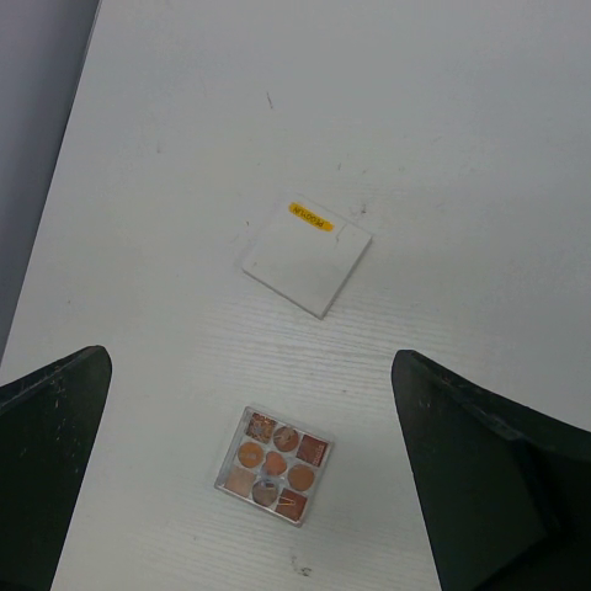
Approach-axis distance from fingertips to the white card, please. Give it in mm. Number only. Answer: 192
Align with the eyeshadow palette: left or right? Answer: right
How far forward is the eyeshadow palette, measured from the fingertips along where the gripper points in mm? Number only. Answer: 58
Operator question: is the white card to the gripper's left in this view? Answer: no
